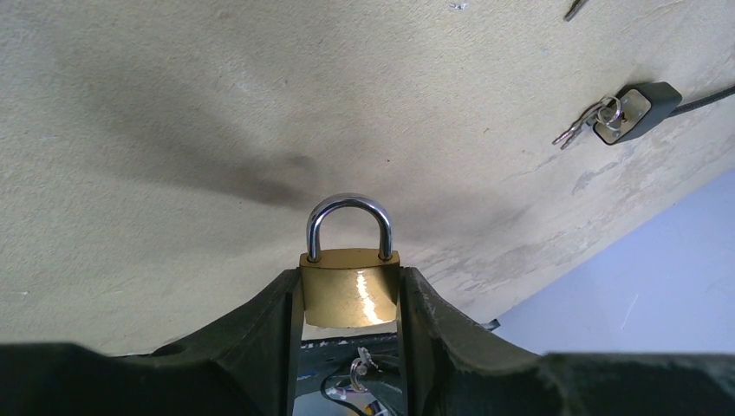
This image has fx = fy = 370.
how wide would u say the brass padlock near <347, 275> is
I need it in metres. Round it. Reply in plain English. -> About 0.04 m, judging by the image.
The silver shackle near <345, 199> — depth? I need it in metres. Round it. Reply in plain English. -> Estimated at 0.12 m.
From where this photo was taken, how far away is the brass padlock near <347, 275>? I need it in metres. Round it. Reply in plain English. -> That's 0.14 m.
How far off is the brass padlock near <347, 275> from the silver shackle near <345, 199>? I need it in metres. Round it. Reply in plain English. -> 0.03 m
